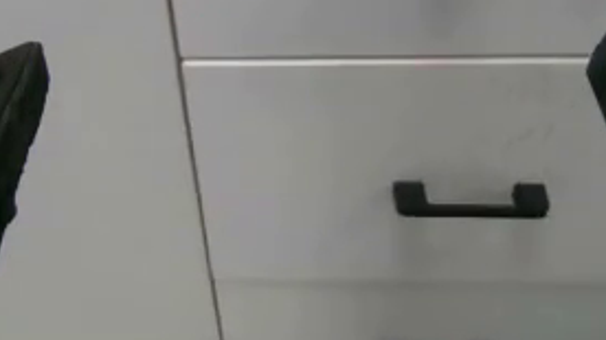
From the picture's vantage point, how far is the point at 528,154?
48.4 centimetres

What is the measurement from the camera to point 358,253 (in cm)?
55.4

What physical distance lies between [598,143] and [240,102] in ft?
0.783

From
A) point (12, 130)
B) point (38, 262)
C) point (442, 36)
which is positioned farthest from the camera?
point (38, 262)

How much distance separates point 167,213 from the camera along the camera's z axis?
52.2cm

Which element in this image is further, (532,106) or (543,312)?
(543,312)

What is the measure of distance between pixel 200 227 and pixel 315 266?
9.7 cm

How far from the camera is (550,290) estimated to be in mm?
588

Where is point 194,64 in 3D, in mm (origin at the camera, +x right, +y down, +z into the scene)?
(-69, -65, 430)

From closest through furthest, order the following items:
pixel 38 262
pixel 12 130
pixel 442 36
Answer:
1. pixel 12 130
2. pixel 442 36
3. pixel 38 262

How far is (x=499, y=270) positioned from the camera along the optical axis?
1.870ft

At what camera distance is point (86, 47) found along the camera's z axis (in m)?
0.419

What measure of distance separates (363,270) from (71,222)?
22.8cm

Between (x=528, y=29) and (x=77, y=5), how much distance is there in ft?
0.866

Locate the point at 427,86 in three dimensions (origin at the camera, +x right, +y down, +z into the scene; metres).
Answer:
(0.075, -0.052, 0.444)

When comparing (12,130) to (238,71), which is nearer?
(12,130)

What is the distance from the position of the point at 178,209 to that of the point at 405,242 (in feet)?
0.561

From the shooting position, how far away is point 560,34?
0.421 m

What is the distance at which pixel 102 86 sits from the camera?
440 millimetres

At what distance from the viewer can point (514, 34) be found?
1.378 feet

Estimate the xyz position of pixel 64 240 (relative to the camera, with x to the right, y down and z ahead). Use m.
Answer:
(-0.185, 0.054, 0.541)

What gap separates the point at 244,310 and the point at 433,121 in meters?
0.244
